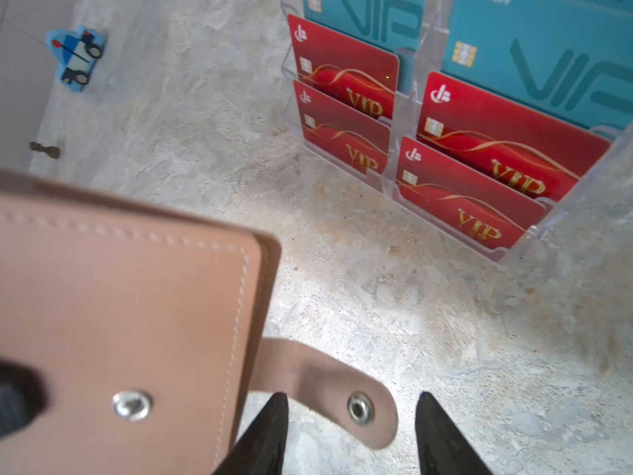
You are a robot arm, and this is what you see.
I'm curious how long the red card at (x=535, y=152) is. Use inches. About 3.3 in
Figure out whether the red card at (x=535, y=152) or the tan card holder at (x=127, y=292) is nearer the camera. The tan card holder
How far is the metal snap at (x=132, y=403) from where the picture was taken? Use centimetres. About 7.0 cm
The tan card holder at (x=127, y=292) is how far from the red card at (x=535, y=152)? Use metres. About 0.167 m
